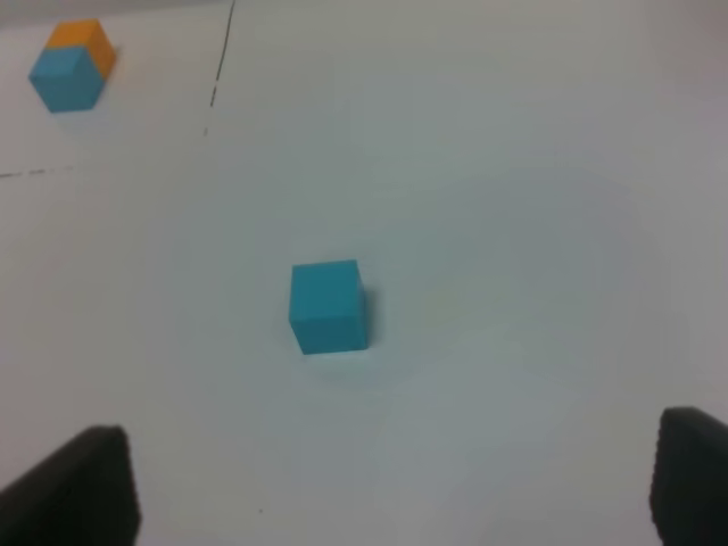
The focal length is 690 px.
Input: left or right of the jaws: the cyan block located at 327,312
Output: Left
Input: If the hand keeps moving straight where it points, how far until the fingertips are level with the cyan block located at 327,312? Use centimeters.
Output: Roughly 25.2 cm
